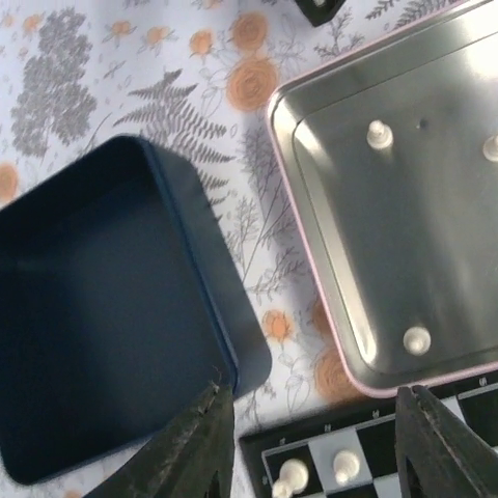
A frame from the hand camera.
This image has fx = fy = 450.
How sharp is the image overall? The image is somewhat soft and grainy, though the main objects are still easy to make out.
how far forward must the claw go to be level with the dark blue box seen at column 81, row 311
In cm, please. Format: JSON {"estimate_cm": 22.7}
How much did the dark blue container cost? Can't tell from the photo.
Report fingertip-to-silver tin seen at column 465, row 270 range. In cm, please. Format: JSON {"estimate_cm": 20.3}
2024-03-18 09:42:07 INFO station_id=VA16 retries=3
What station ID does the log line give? VA16
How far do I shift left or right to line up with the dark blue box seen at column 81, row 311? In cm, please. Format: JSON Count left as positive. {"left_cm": 18.3}
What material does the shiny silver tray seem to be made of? Metal
